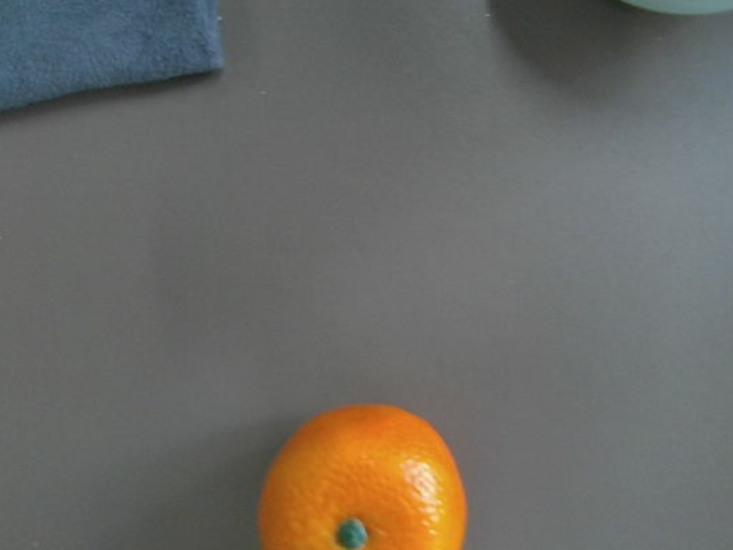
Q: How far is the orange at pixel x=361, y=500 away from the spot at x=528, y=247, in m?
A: approximately 0.122 m
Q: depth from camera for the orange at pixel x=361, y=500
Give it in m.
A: approximately 0.199 m
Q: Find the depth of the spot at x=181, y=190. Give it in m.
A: approximately 0.269 m
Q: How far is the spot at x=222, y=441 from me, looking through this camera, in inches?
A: approximately 10.2 in
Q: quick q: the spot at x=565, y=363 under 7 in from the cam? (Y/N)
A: N
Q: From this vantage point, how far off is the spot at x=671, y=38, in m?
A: approximately 0.260 m
